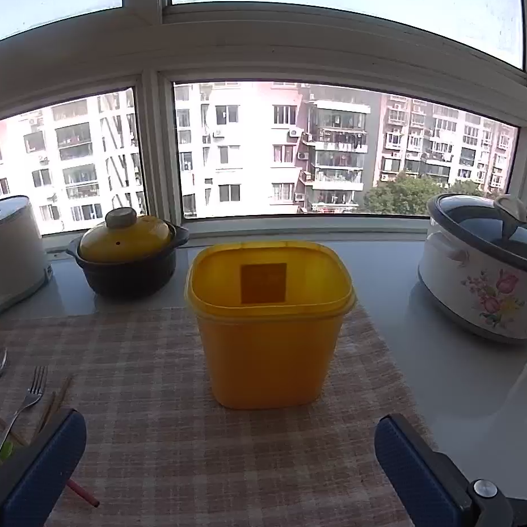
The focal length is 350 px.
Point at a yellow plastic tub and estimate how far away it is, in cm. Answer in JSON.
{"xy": [298, 287], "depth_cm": 37.1}
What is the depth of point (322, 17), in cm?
44.2
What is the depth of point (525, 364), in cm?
36.9
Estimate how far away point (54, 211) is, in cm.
65.5
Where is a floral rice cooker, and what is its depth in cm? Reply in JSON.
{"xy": [497, 272], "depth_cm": 34.5}
